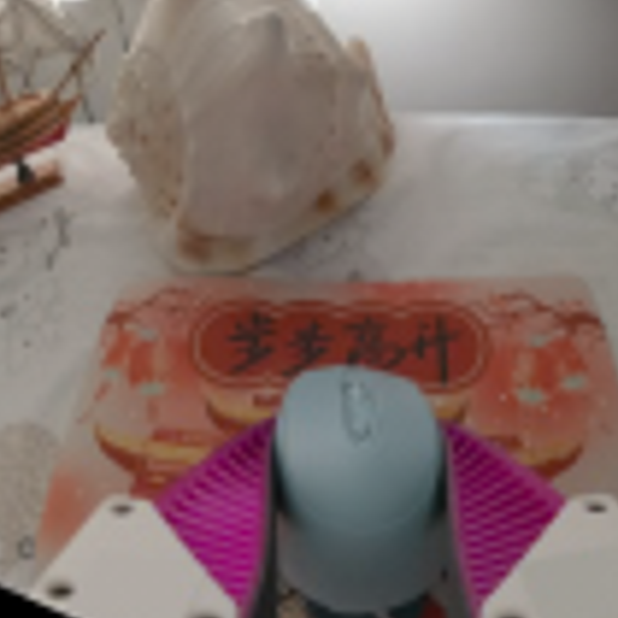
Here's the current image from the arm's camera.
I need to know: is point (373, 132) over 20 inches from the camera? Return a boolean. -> False
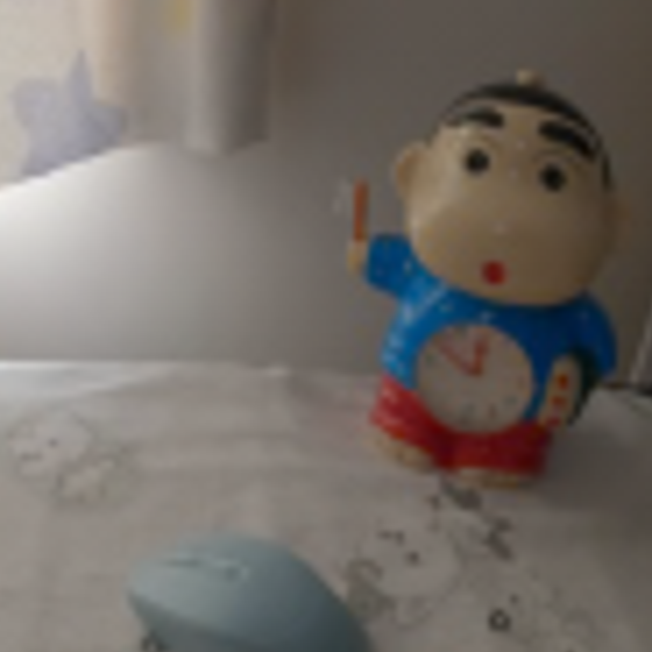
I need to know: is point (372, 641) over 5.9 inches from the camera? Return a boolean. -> True
